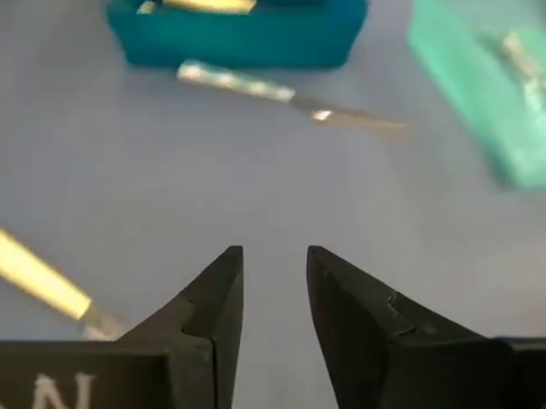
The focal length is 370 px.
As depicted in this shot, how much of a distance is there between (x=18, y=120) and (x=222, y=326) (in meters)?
0.362

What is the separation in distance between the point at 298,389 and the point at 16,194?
254 mm

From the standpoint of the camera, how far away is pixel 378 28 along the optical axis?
0.458 m

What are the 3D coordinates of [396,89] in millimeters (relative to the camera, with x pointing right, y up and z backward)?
(126, 118, -390)

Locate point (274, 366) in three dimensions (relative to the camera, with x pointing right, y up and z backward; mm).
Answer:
(1, -98, -226)

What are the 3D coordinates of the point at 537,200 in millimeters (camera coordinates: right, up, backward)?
(216, 3, -318)

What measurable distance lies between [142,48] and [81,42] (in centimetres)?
9.9

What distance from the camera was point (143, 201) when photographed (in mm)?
286

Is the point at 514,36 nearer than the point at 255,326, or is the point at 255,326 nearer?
the point at 255,326

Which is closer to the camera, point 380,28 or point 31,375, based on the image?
point 31,375

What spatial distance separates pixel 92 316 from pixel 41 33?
0.367 m

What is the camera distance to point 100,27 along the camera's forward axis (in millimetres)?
431

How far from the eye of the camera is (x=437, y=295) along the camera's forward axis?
262mm

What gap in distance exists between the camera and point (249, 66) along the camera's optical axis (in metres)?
0.397

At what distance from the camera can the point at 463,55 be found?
35.3 centimetres

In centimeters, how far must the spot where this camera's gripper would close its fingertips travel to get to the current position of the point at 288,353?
14.2

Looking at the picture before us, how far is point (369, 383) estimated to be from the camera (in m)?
0.071

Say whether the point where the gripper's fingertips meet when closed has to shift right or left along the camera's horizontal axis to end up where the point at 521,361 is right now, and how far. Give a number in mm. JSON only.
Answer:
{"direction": "right", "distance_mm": 22}

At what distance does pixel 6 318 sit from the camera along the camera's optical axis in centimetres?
22.6

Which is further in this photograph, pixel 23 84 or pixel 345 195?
pixel 23 84

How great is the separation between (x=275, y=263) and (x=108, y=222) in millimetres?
129

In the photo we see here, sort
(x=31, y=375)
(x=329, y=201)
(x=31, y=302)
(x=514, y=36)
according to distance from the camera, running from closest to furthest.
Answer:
(x=31, y=375) → (x=31, y=302) → (x=329, y=201) → (x=514, y=36)

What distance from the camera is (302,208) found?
0.966 ft

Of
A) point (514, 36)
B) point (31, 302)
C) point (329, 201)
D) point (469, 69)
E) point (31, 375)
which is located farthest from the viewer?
point (514, 36)

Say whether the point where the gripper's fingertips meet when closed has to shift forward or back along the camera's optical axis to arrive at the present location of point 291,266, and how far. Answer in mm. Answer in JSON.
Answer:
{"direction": "forward", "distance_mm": 155}

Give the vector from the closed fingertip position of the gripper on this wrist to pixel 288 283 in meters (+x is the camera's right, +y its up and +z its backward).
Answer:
(0.007, -0.036, -0.147)

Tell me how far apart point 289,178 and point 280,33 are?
0.160m
